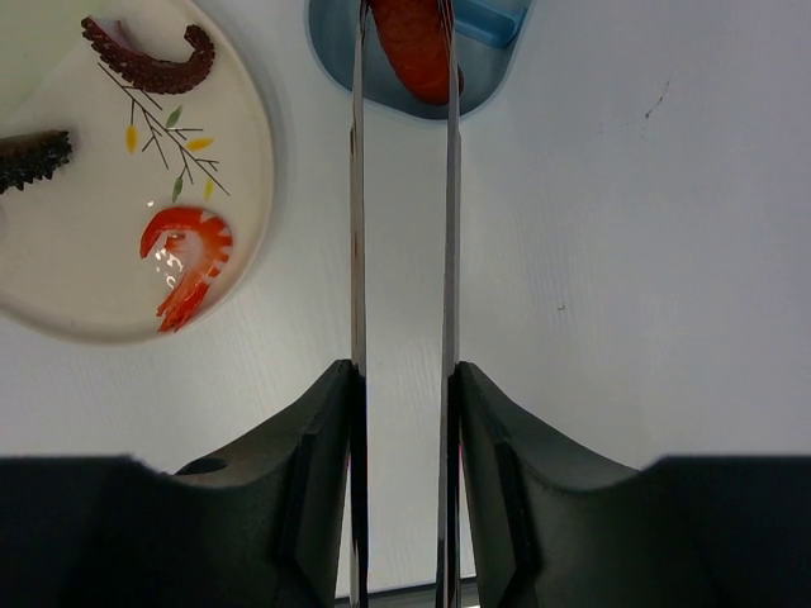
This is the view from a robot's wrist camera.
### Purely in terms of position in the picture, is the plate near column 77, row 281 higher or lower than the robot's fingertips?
Higher

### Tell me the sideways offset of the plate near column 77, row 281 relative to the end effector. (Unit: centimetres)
Left by 19.4 centimeters

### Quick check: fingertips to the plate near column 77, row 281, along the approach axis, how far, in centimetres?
Approximately 11.8 centimeters

